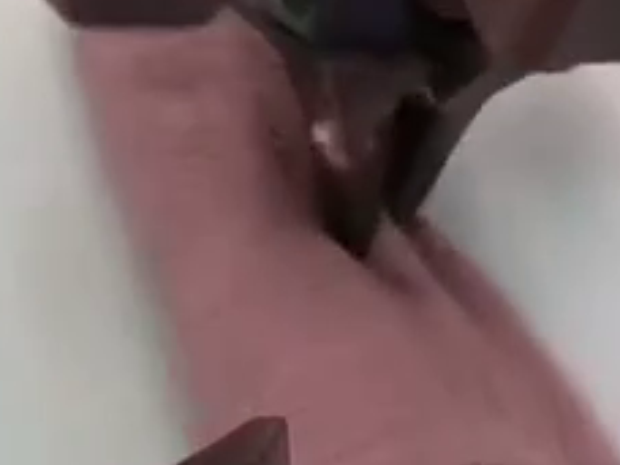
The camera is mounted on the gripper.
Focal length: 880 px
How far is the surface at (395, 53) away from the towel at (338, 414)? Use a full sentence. The real-world distance between the surface at (395, 53) and the towel at (338, 414) is approximately 0.096 meters.
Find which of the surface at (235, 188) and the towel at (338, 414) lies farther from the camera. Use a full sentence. Comparing how far the surface at (235, 188) and the towel at (338, 414) are from the camera, the farther is the surface at (235, 188).
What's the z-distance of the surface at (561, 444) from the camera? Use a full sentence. The surface at (561, 444) sits 0.229 meters from the camera.
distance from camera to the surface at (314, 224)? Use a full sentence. The distance from the camera to the surface at (314, 224) comes out to 0.265 meters.
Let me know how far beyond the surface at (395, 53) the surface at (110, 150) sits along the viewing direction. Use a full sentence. The distance from the camera to the surface at (110, 150) exceeds that to the surface at (395, 53) by 0.050 meters.
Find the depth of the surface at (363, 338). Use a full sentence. The surface at (363, 338) appears at a camera distance of 0.240 meters.
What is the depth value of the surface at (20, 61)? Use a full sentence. The distance from the camera to the surface at (20, 61) is 0.310 meters.
